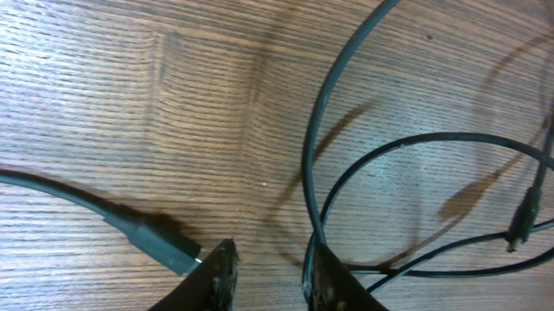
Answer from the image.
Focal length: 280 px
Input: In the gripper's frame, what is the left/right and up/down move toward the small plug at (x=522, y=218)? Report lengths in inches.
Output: Shift 5.7 inches to the right and 1.3 inches down.
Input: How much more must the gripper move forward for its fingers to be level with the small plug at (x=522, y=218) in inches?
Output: About 2.3 inches, forward only.
